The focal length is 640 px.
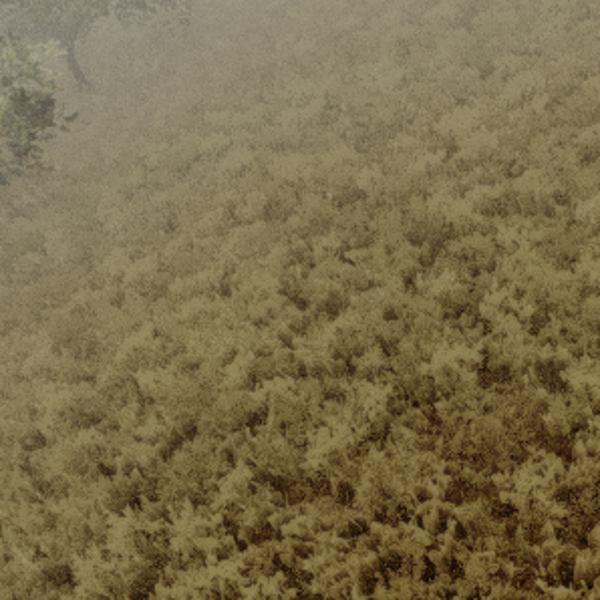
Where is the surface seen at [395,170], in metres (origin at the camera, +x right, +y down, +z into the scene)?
(1.52, -2.01, 10.86)

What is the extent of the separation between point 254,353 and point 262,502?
2.60 m

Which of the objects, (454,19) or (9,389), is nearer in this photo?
(9,389)

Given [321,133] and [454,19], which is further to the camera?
[454,19]

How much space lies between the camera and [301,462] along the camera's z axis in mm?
6451

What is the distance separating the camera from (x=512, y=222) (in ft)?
28.8

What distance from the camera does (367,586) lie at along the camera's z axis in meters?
5.54

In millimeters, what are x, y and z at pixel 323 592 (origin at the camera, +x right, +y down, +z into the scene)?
(203, 2636, 5465)

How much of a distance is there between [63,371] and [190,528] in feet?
13.4

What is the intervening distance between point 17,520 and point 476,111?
29.7ft

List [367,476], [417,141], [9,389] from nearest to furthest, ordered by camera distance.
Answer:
[367,476], [9,389], [417,141]

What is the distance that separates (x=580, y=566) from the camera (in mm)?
4871

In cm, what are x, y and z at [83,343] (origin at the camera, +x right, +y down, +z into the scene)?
(-341, 73, 999)

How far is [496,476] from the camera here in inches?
226

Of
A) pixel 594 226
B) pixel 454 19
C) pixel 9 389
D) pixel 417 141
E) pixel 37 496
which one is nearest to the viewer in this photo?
pixel 37 496

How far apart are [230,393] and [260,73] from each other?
1119cm

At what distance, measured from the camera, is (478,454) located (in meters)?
6.00

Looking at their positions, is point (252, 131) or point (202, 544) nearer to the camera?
point (202, 544)

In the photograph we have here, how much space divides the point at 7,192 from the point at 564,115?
44.2 ft

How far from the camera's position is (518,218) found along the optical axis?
8.58 metres

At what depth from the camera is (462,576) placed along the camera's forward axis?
17.6ft

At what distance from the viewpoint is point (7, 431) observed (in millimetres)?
8438

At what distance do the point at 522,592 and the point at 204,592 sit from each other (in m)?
2.82
